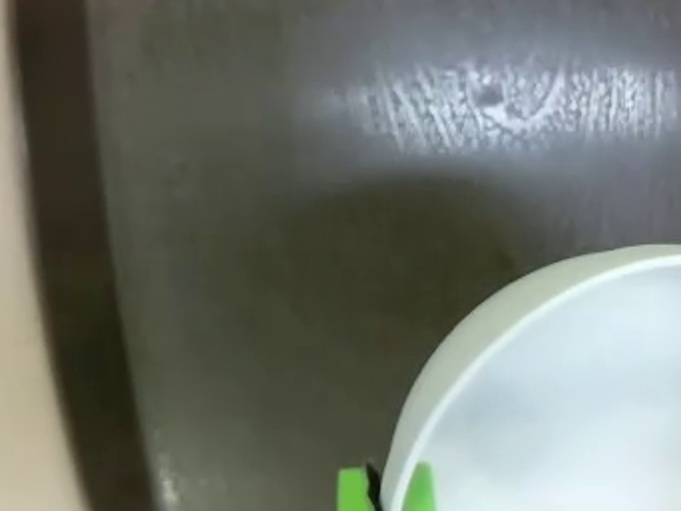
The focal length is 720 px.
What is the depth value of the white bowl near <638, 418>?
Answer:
15.5 cm
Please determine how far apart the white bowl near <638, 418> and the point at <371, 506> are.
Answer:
7.0 cm
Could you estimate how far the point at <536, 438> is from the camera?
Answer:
15.5 cm
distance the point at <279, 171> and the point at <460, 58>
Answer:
6.5 cm
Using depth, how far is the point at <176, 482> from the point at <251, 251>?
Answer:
8.7 cm
